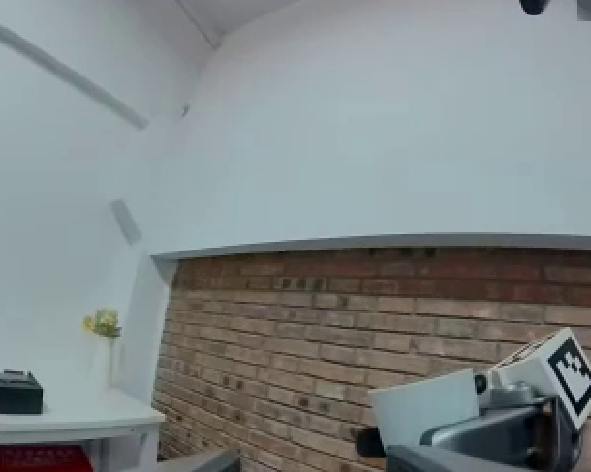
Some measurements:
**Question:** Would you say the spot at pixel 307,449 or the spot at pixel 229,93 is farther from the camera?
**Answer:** spot at pixel 229,93

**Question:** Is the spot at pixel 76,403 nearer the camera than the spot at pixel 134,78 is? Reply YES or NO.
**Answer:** YES

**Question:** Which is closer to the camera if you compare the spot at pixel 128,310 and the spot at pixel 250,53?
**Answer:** spot at pixel 128,310

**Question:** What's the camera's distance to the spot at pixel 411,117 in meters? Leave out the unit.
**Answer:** 0.90

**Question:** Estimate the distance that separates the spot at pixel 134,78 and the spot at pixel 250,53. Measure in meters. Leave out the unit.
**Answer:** 0.64

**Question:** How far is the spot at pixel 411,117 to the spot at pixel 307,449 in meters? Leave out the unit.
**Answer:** 1.11

